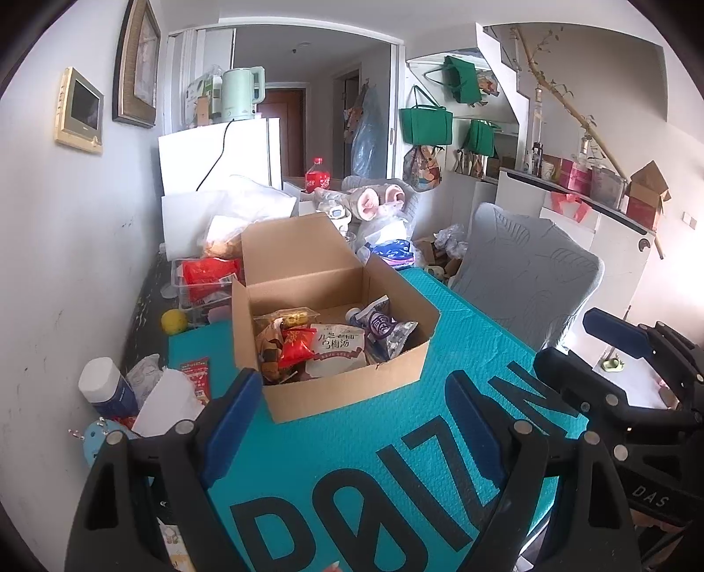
deeper of the teal table cover at <467, 335> and the open cardboard box at <308, 396>: the teal table cover
the cola bottle at <318, 176>/the grey chair at <528, 277> farther from lens: the cola bottle
distant one of point <392, 446>, the white fridge at <220, 154>: the white fridge at <220, 154>
the yellow ball at <174, 321> depth from viewpoint: 45.7 centimetres
